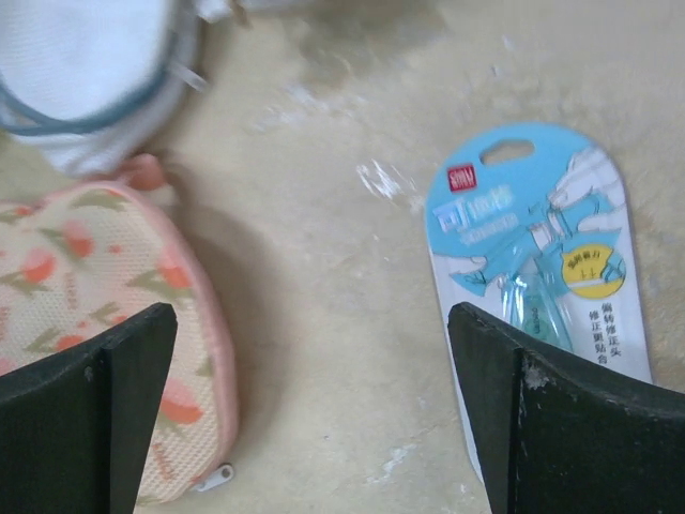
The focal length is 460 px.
Of the spot at 292,482 and the spot at 612,87, which sits deeper in the scene?
=> The spot at 292,482.
how far away is the spot at 576,108 from the camera in this shot
Use centimetres. Roughly is fine. Write numbers in words.
=> Twenty centimetres.
How much farther than the spot at 347,265 is the spot at 21,105 from the camera (centimetres)? Roughly is fine. Write numbers in words.
=> Five centimetres.
Estimate the camera's range to the spot at 180,269. Use centimetres. Roughly is fine. Write numbers in words.
=> Twenty-one centimetres.
